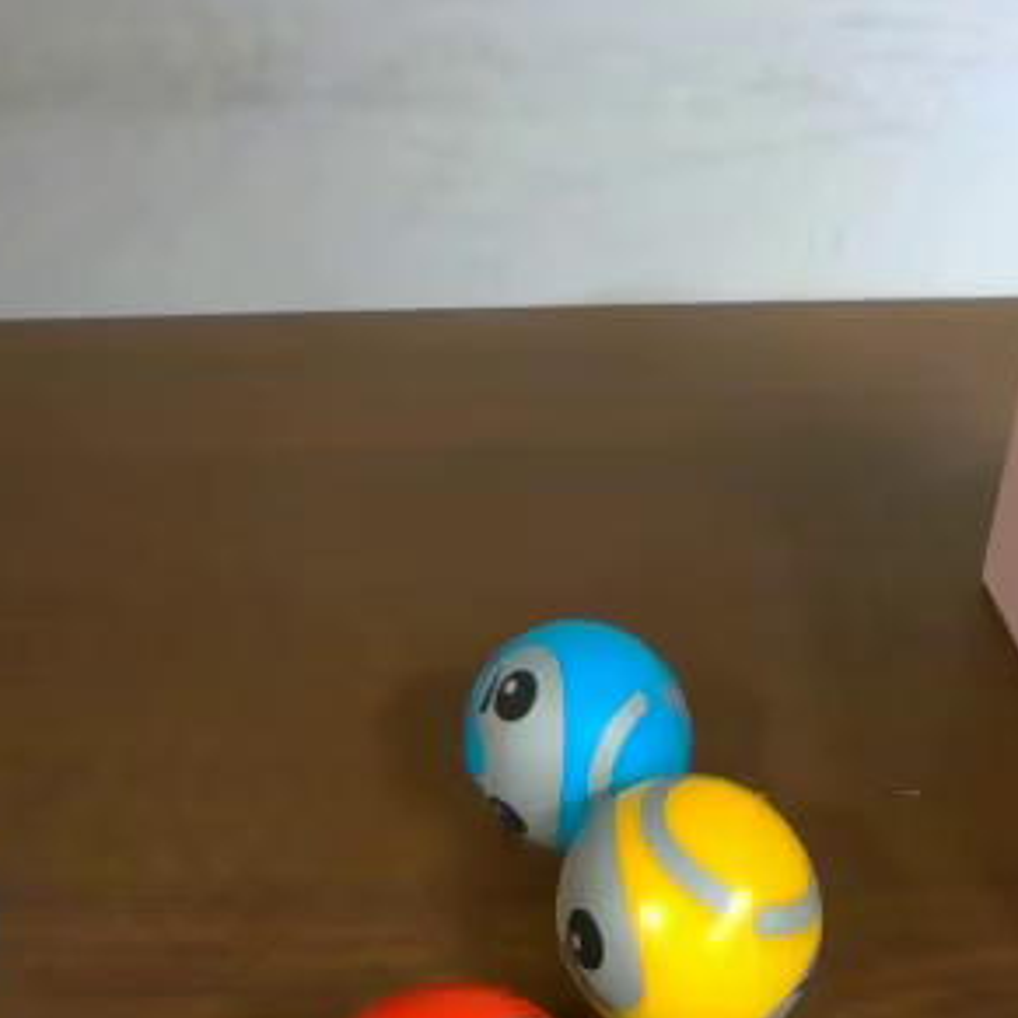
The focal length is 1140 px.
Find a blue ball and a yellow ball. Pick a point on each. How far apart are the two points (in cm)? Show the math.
Blue ball: pixel (578, 718), depth ≈ 27.7 cm
Yellow ball: pixel (687, 876), depth ≈ 23.3 cm
Difference across the image ≈ 3.0 cm
Depth difference = 27.7 - 23.3 = 4.4 cm
Total distance = √(difference across the image² + depth difference²) = √(3.0² + 4.4²) = 5.3 cm
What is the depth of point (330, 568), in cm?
42.2
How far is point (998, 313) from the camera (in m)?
0.601
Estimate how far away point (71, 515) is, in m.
0.458
